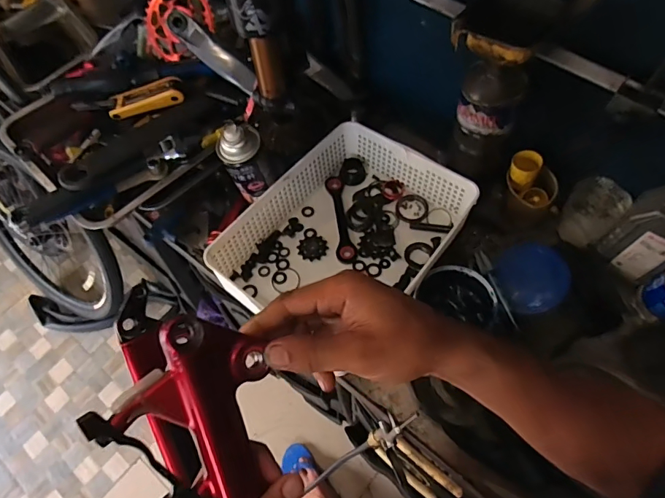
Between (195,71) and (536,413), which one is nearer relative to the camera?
(536,413)

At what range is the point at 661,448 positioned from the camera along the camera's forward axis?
1.033ft

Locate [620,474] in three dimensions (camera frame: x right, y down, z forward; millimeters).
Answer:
(214, 168, 329)

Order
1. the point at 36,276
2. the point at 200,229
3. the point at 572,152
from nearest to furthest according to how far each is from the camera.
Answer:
the point at 572,152 < the point at 200,229 < the point at 36,276

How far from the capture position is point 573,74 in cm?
51.6

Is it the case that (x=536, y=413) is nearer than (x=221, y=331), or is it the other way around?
(x=221, y=331)

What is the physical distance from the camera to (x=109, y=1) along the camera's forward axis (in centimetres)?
113.3

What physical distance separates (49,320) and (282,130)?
142.4 centimetres

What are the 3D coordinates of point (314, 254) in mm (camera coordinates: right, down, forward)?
(-27, 9, 673)

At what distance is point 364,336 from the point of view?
28.8 cm

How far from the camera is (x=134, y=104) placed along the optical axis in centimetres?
74.6

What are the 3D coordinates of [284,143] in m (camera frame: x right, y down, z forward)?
(-0.074, -0.160, 0.689)

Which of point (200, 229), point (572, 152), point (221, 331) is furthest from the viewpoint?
point (200, 229)

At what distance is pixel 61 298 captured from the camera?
1639mm

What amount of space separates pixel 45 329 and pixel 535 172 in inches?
67.62

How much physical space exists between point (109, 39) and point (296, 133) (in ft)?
1.498

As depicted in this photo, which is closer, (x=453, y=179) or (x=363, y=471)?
(x=453, y=179)

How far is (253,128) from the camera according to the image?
0.629 m

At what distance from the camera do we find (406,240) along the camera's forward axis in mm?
677

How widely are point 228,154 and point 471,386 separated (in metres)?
0.445

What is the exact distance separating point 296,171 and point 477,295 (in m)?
0.317

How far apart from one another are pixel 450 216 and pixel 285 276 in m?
0.270

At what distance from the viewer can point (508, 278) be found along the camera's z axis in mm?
638
